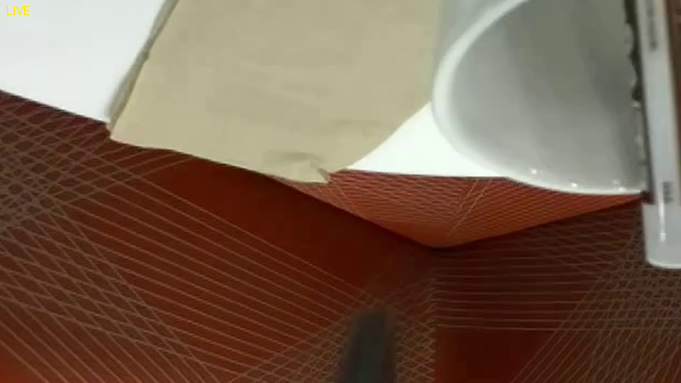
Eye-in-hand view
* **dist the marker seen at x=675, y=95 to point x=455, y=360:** 1.210 metres.
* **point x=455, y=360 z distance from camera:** 1.340 metres.
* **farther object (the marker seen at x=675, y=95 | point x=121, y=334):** Point x=121, y=334.
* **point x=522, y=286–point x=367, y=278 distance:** 0.256 metres.
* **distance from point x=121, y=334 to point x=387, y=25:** 0.770 metres.
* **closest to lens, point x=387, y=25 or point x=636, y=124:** Point x=636, y=124.
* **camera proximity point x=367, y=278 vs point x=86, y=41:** Point x=86, y=41.
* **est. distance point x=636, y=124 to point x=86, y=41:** 0.213 metres.
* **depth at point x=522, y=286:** 1.280 metres.
